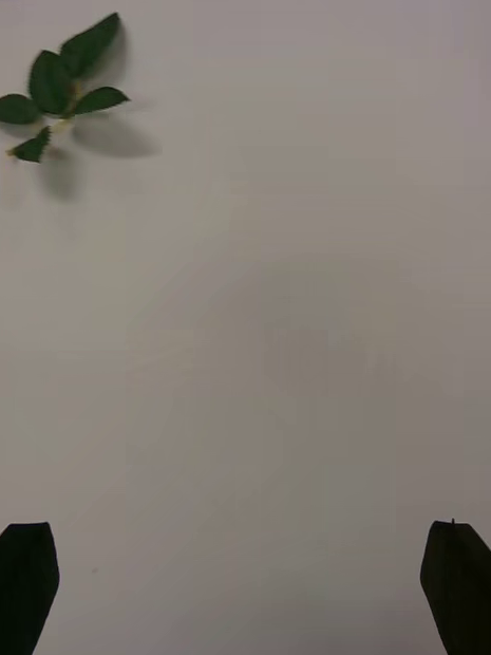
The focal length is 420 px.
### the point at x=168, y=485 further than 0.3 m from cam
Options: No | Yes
No

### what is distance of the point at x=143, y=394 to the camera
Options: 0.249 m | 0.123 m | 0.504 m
0.249 m

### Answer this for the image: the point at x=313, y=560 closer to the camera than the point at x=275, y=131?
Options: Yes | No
Yes

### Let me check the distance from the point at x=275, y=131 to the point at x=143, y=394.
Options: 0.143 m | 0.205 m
0.205 m

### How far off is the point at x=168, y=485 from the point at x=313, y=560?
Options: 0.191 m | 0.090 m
0.090 m

